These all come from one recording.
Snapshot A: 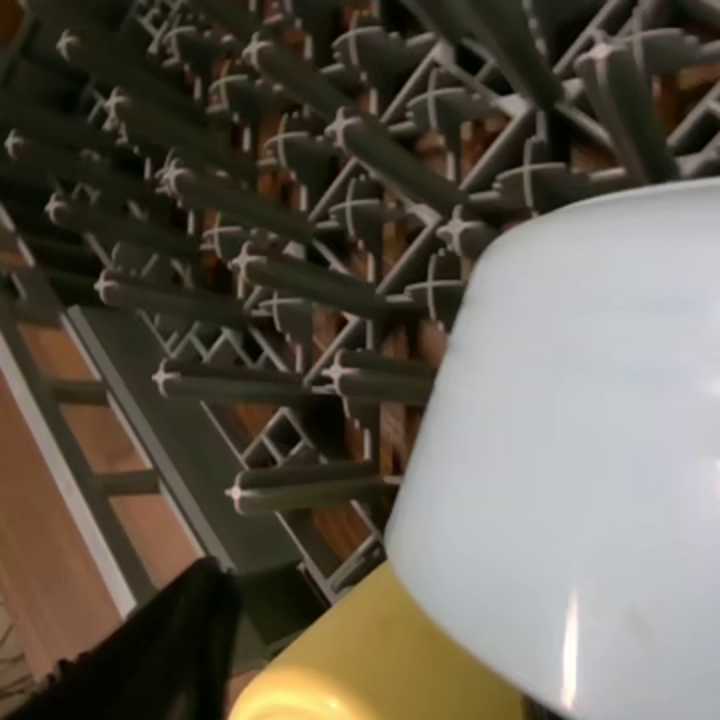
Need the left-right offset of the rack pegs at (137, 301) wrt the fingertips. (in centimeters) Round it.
left 9 cm
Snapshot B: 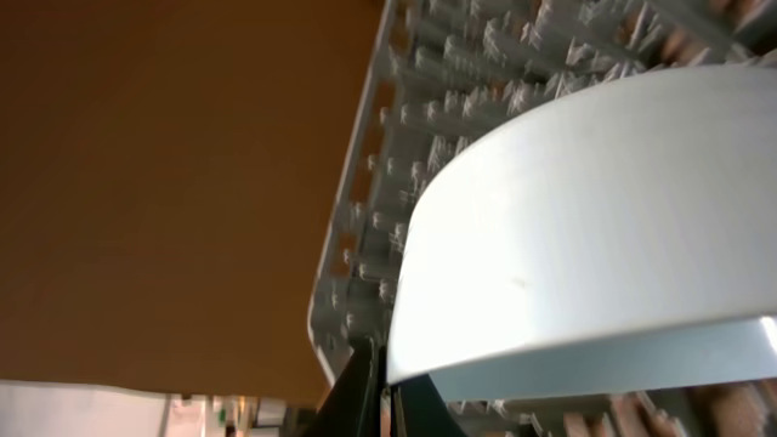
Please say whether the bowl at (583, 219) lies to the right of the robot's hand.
yep
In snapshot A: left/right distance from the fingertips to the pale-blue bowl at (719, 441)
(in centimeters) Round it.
right 4 cm
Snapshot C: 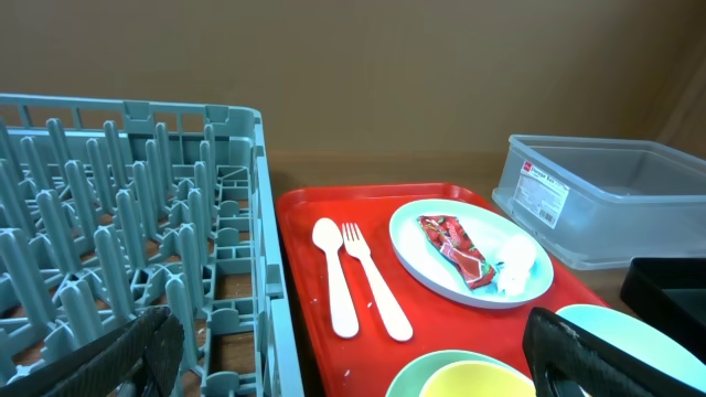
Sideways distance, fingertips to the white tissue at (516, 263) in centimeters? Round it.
right 18 cm
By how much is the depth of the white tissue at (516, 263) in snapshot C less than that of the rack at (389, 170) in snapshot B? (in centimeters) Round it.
7 cm
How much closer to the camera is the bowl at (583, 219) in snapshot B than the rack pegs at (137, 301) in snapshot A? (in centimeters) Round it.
19 cm
